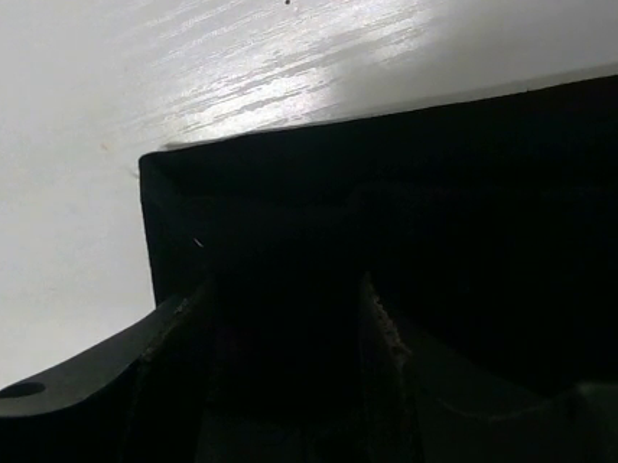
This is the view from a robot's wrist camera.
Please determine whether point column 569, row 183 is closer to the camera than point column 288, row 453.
yep
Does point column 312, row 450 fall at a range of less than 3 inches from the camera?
nope
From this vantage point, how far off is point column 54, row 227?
7.0 inches
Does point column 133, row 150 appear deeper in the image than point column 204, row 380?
yep
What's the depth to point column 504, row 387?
3.1 inches
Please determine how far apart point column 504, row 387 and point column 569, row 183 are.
2.5 inches
